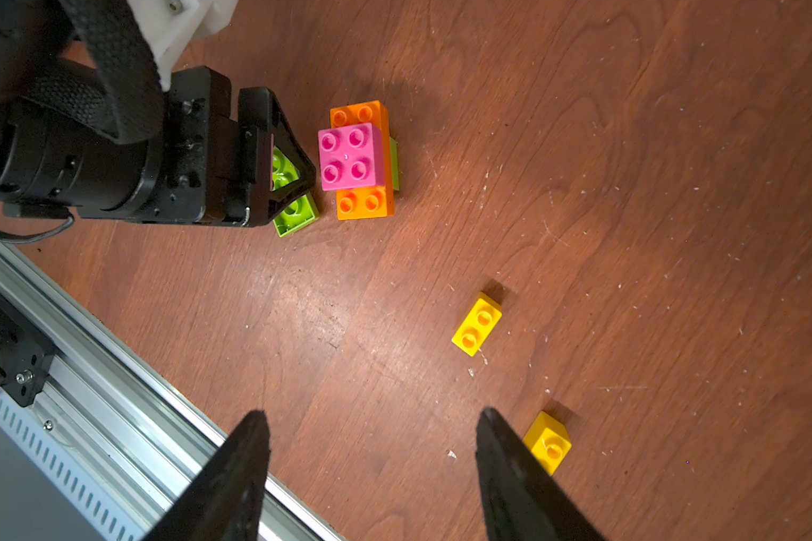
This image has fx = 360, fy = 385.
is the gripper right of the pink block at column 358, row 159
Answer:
yes
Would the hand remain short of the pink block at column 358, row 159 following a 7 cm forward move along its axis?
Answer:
yes
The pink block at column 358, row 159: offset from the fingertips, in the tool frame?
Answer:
left by 1.0 cm, up by 3.3 cm, forward by 12.5 cm
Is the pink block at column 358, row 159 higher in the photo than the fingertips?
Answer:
yes
